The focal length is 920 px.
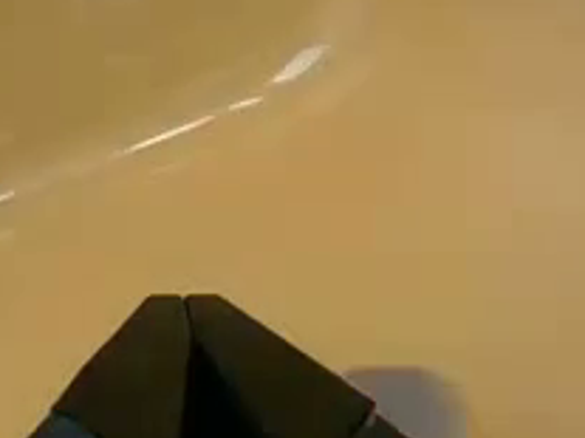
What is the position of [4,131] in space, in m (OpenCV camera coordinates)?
(-0.057, -0.017, 0.176)

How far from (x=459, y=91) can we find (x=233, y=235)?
5.9cm

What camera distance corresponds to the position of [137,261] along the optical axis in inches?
7.16

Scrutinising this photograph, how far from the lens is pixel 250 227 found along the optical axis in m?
0.192

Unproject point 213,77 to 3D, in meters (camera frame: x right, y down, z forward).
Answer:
(-0.017, -0.029, 0.189)

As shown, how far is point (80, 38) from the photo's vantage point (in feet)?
0.574

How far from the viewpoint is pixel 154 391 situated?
0.077 metres

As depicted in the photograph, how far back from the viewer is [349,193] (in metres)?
0.198

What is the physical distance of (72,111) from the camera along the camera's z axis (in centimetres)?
18.0

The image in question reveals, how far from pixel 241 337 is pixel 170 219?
97 millimetres

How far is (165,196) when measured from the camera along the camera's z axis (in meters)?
0.189

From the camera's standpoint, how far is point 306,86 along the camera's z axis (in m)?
0.199

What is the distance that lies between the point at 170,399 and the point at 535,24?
0.153 metres

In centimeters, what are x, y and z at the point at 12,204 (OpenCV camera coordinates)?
(-5.7, -0.3, 18.1)

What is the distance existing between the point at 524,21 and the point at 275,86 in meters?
0.054

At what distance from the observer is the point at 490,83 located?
8.12 inches

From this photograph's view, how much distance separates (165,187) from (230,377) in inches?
4.34
